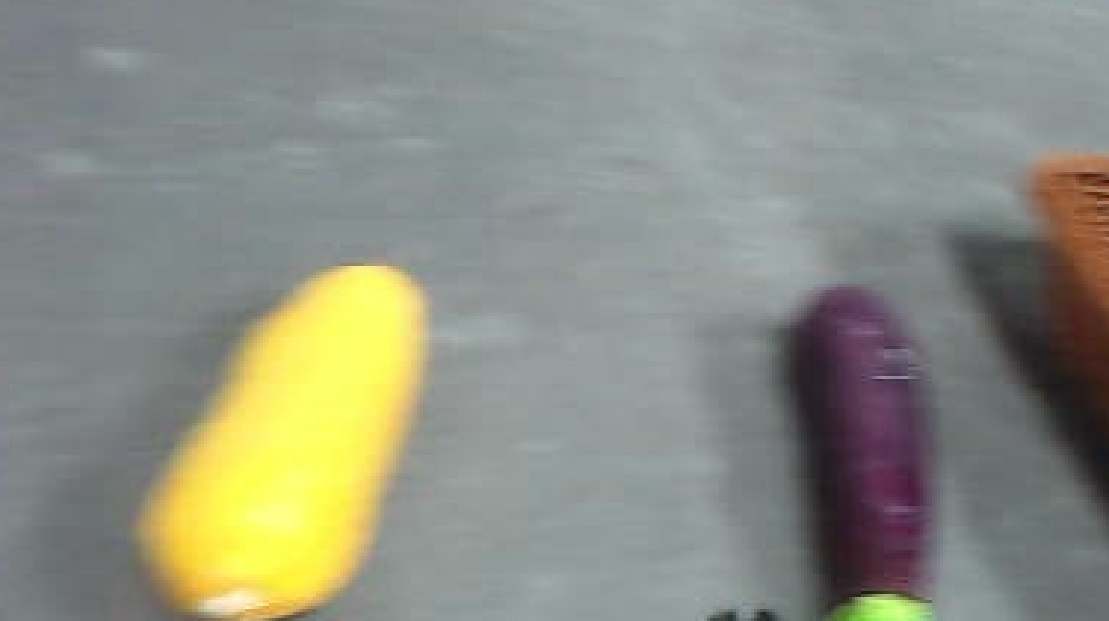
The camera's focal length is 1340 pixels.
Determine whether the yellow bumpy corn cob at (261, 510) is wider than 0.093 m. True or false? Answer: False
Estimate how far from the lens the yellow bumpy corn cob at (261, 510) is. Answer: In this image, the depth of the yellow bumpy corn cob at (261, 510) is roughly 32.3 cm.
